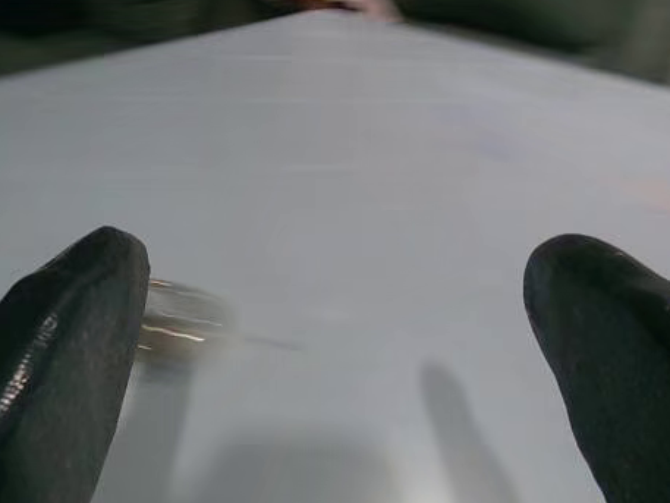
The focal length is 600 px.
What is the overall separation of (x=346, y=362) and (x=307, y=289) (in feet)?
0.129

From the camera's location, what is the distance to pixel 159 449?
0.500 ft

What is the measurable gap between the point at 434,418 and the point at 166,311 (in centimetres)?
9.1

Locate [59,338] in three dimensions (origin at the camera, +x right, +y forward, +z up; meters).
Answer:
(-0.031, 0.065, -0.010)

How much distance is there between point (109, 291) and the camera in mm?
81

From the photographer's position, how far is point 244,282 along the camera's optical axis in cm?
22.0

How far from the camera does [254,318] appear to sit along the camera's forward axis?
20.4 centimetres

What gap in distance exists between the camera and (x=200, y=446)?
156 millimetres

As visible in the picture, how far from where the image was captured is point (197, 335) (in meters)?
0.190

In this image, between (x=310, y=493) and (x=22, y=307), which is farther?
(x=310, y=493)

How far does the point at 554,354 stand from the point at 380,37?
2.183 feet

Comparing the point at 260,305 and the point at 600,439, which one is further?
the point at 260,305

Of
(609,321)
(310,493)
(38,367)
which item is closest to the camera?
(38,367)

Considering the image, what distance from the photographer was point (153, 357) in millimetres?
178

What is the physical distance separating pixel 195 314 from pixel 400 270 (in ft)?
0.304

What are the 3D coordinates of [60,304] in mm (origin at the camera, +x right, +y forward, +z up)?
(-33, 69, -6)

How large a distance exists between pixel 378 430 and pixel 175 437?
57 mm

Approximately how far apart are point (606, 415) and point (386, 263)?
0.173 meters

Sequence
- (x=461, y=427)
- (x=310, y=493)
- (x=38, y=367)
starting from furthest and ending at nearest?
(x=461, y=427), (x=310, y=493), (x=38, y=367)

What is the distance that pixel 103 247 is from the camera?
0.282 feet

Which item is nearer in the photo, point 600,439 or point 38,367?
point 38,367

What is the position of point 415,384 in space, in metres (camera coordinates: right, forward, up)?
(0.025, 0.193, -0.042)

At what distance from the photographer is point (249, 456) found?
0.515 feet
